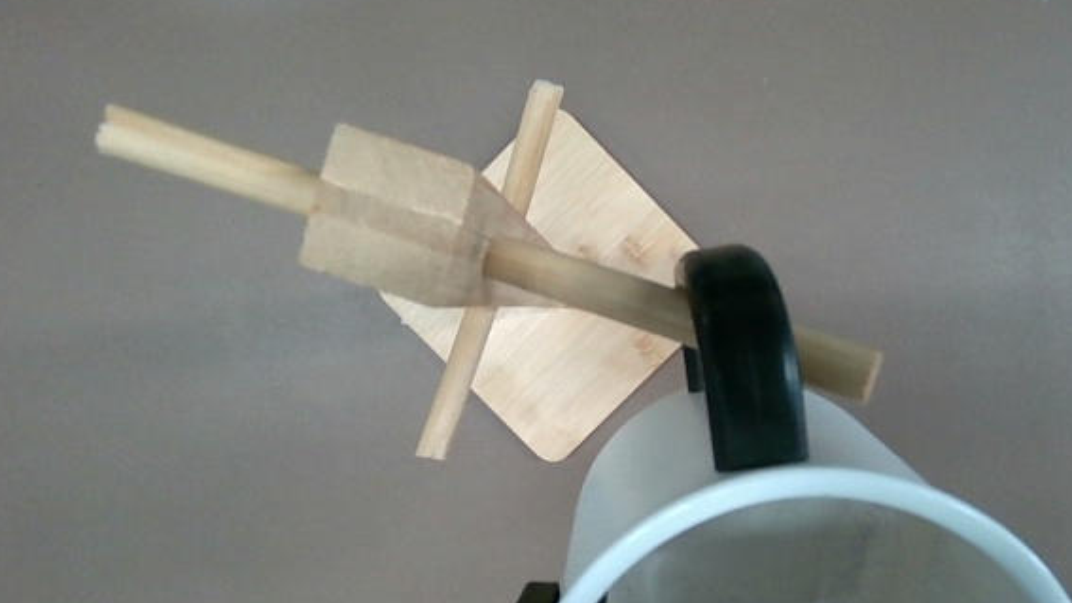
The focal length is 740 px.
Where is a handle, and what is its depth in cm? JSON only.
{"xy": [743, 358], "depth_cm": 12.1}
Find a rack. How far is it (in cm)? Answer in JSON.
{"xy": [428, 244], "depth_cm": 13.2}
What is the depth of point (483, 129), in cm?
45.2
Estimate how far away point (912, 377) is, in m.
0.46
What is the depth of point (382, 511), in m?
0.47
